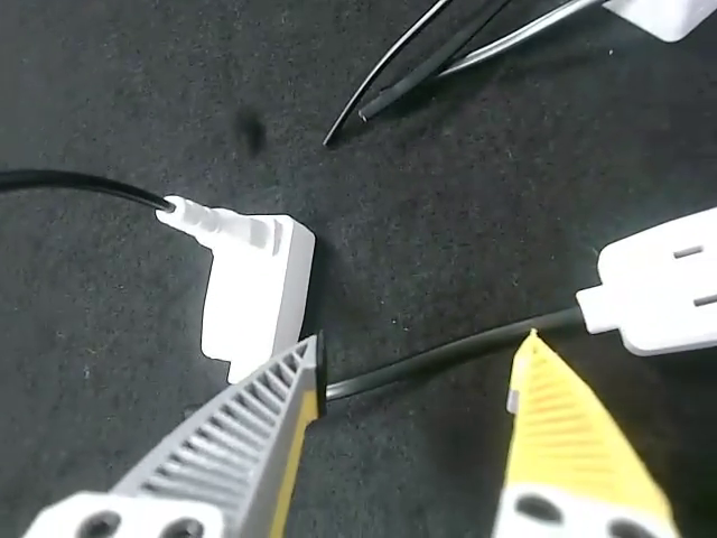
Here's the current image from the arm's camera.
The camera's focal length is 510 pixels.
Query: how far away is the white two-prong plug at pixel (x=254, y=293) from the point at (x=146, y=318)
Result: About 62 mm.
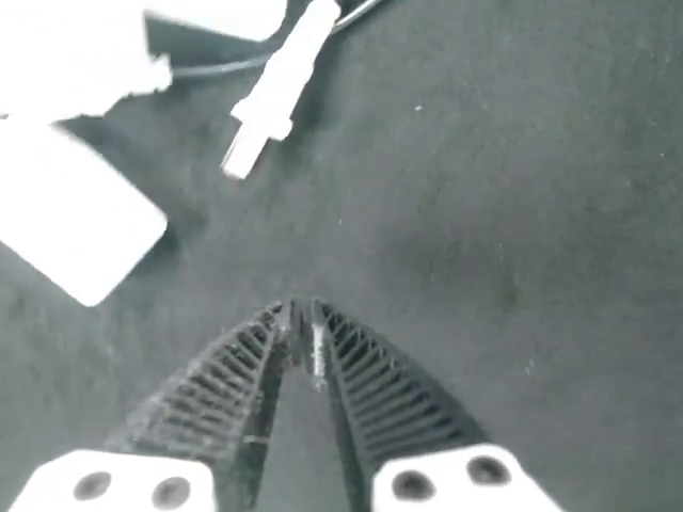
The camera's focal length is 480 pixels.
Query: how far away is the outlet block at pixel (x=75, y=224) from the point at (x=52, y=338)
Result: About 48 mm.
